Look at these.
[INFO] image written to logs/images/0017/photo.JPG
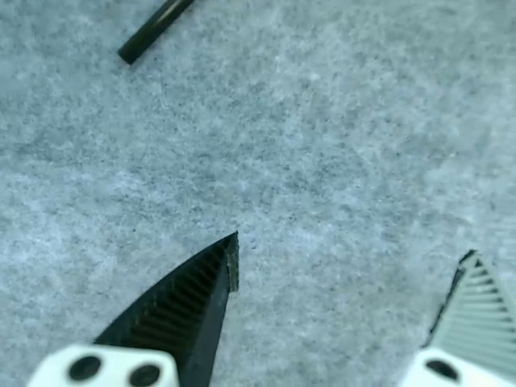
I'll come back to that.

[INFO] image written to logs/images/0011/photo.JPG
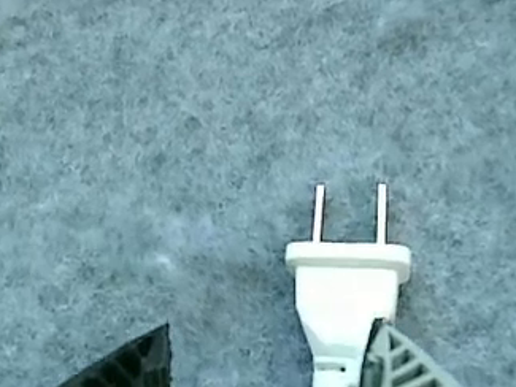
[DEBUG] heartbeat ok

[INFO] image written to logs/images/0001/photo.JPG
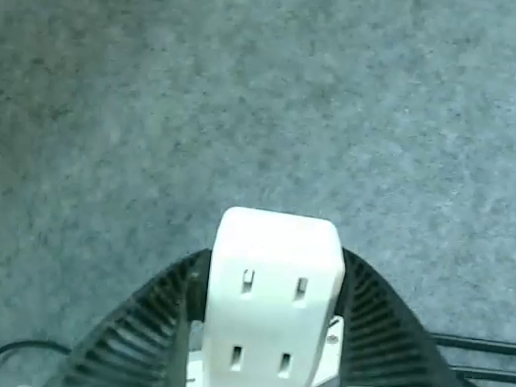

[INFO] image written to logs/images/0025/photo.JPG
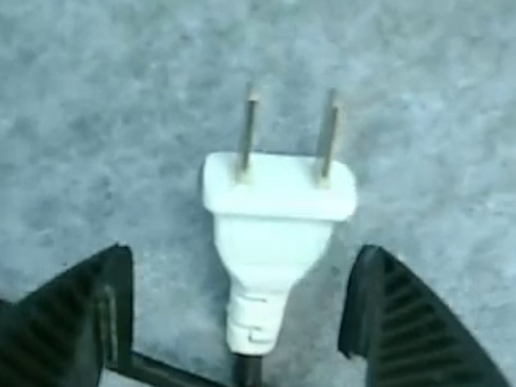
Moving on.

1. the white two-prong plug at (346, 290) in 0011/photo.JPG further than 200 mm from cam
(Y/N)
N
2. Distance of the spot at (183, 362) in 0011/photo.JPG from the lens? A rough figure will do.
Roughly 147 mm.
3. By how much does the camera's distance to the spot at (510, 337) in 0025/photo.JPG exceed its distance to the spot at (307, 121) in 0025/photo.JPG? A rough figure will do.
My estimate is 29 mm.
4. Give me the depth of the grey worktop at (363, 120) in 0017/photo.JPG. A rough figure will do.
Depth: 114 mm.
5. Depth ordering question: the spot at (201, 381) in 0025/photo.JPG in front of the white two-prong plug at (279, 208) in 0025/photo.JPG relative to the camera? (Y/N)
N
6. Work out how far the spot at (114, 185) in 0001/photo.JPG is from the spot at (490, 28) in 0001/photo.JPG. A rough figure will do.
I get 206 mm.
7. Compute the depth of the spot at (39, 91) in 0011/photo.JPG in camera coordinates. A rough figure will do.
Looks like 171 mm.
